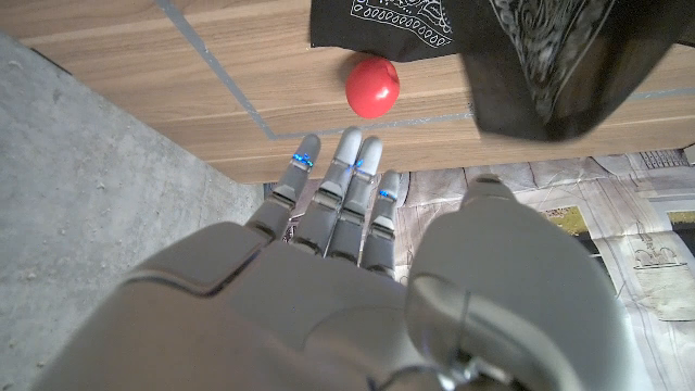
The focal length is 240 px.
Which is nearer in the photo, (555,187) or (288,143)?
(288,143)

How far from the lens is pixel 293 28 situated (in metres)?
0.311

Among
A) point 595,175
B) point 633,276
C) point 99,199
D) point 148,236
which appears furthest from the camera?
point 595,175

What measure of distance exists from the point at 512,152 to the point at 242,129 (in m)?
0.686

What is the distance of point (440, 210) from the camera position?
728 millimetres

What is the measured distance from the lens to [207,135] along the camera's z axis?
0.528 metres

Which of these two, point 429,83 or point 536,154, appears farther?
point 536,154

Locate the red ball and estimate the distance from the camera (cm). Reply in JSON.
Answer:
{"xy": [371, 85], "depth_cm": 33.3}

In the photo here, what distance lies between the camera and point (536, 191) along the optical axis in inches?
27.26

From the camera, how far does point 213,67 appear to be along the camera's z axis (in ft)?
1.185

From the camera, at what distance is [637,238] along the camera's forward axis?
0.602 meters

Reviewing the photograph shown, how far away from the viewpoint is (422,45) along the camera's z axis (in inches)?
12.86

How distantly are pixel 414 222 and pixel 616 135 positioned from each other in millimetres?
527

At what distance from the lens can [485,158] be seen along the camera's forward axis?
686mm

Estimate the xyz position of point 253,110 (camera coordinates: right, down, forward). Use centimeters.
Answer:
(-18.5, -16.3, 45.5)

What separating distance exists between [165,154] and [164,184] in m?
0.060

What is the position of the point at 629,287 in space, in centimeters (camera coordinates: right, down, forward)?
(65.2, 18.1, 56.8)

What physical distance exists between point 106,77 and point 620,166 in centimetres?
118.5
